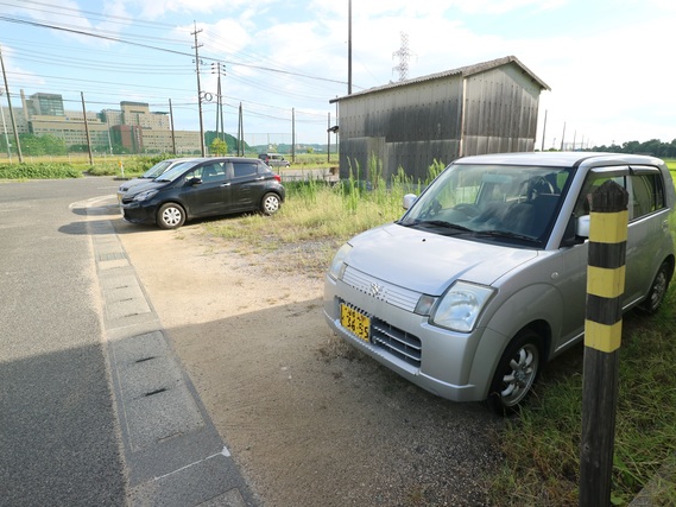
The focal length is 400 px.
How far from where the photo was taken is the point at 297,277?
5.64 meters

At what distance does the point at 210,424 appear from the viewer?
8.37ft

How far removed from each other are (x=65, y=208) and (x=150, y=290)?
31.4ft

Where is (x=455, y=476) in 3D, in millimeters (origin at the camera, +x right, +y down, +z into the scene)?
(631, 1199, 2140)

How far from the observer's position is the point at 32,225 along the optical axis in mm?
9513

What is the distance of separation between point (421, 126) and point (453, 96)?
4.79 ft

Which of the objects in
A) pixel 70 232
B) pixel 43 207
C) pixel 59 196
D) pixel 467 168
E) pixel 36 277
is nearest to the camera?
pixel 467 168

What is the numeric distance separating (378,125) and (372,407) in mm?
13745

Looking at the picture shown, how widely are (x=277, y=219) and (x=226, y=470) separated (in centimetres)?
793

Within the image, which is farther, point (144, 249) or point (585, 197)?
point (144, 249)

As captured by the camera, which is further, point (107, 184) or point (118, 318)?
point (107, 184)

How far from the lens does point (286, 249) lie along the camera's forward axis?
23.4 feet

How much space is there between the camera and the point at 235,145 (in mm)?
56917

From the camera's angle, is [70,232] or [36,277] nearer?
[36,277]

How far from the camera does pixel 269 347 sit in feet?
11.8

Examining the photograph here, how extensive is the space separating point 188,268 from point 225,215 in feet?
15.4

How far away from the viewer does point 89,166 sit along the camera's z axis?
111 ft

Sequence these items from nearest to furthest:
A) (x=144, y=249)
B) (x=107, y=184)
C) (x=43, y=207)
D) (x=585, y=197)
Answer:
(x=585, y=197) → (x=144, y=249) → (x=43, y=207) → (x=107, y=184)

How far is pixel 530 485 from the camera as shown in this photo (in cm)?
205

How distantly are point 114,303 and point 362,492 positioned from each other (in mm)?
3856

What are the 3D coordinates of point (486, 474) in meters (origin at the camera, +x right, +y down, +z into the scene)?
(0.80, 1.19, 2.15)

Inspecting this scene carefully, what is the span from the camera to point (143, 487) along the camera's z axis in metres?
2.07

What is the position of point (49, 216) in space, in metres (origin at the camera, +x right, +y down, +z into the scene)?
(-7.83, -1.00, 10.72)
